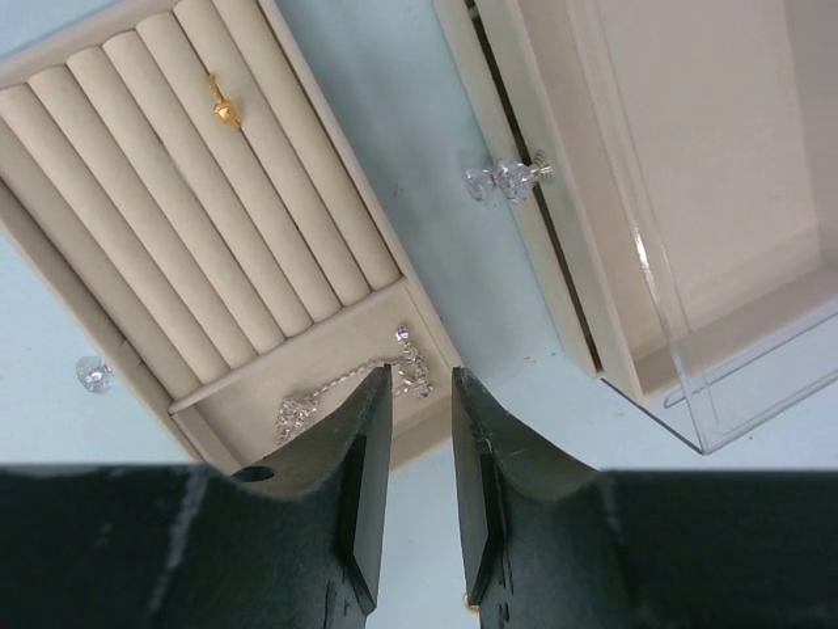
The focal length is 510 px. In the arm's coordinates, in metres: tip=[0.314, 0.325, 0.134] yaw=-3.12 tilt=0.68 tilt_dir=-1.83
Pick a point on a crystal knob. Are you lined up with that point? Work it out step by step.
Crystal knob: pixel (94, 374)
Going straight down, the gripper lands at: (378, 306)
Error right in the picture ≈ -0.130 m
Error up in the picture ≈ -0.027 m
Picture right, in the arm's axes = (cos(yaw), sin(yaw)) = (cos(-3.12), sin(-3.12)) = (-1.000, -0.022)
Picture up, in the arm's axes = (-sin(yaw), cos(yaw)) = (0.022, -1.000)
Move = error right · picture right + error up · picture up = -0.130 · (-1.000, -0.022) + (-0.027) · (0.022, -1.000) = (0.129, 0.030) m
Goal = tip + move = (0.314, 0.325) + (0.129, 0.030) = (0.443, 0.355) m
Distance to move = √(0.129² + 0.030²) = 0.132 m
Lined up (within 0.02 m)? 0.132 ≥ 0.02, so no
